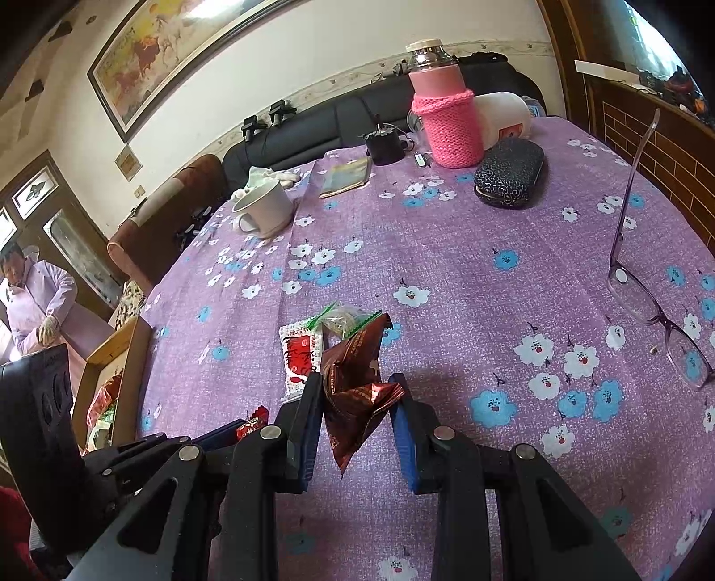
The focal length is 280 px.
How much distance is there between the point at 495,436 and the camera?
12.3cm

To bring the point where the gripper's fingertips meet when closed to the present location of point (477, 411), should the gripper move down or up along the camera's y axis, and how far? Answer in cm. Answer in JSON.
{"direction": "down", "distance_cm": 2.2}

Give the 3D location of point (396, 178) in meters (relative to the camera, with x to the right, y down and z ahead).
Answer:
(0.062, -0.189, 0.363)

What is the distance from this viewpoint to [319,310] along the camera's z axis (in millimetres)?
243

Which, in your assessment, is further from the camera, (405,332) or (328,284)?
(328,284)

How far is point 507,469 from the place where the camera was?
0.06 metres

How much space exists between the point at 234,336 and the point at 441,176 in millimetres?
319

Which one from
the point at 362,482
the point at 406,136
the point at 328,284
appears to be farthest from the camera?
the point at 406,136

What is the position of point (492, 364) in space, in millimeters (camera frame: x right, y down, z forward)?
(85, 34, 149)

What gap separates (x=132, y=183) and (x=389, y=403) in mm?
2915

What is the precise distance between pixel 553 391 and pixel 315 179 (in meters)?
0.49

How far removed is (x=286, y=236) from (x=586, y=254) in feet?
1.18

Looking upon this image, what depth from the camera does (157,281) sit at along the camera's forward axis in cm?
119.2

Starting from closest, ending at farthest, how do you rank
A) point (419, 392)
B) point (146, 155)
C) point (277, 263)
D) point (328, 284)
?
1. point (419, 392)
2. point (328, 284)
3. point (277, 263)
4. point (146, 155)

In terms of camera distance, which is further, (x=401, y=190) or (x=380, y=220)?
(x=401, y=190)

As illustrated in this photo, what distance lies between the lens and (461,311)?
0.18m

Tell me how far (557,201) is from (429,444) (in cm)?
27.1

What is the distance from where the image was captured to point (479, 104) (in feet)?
0.87

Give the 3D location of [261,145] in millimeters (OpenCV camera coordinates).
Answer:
(-524, -926, 1305)

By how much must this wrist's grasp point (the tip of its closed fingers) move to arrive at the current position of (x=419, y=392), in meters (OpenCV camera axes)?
(0.040, 0.015, 0.031)

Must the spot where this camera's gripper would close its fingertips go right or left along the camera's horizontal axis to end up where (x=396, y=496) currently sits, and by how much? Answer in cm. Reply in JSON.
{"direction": "right", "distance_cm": 2.3}

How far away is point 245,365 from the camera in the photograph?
0.24 m

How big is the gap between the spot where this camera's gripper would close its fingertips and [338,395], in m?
0.03

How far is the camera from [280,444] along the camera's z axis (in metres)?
0.07

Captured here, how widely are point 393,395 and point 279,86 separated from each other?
70.57 inches

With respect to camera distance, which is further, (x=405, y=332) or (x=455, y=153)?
(x=455, y=153)

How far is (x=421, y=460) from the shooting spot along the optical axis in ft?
0.23
